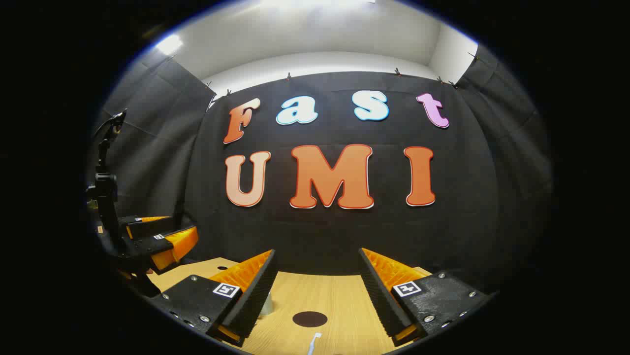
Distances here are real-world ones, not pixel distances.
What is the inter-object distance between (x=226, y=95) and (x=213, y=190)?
832mm

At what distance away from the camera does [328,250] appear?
1.907 ft

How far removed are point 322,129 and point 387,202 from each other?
0.437 meters

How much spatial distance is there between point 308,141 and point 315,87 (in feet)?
1.341

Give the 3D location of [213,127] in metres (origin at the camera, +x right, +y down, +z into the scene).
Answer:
(-0.638, -0.382, 0.770)

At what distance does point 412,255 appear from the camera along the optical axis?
1.674 feet

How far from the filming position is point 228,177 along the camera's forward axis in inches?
28.46

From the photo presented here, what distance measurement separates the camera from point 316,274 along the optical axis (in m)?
0.580

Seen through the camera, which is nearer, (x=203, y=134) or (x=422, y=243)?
(x=422, y=243)

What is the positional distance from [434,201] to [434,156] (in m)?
0.225

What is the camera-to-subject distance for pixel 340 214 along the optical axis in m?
0.586

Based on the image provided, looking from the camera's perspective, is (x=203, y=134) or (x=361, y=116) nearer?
(x=361, y=116)

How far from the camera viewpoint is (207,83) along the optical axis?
76.0cm

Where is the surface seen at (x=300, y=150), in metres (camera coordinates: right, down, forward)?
(-0.065, -0.149, 0.648)

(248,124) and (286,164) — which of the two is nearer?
(286,164)

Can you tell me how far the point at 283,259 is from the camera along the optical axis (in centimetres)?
61.3

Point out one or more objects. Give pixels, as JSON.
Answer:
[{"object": "cup", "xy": [266, 305]}, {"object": "dark round coaster", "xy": [309, 319]}, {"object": "pale toothbrush", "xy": [311, 346]}, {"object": "black stand", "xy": [104, 187]}]

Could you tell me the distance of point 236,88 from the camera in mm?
915
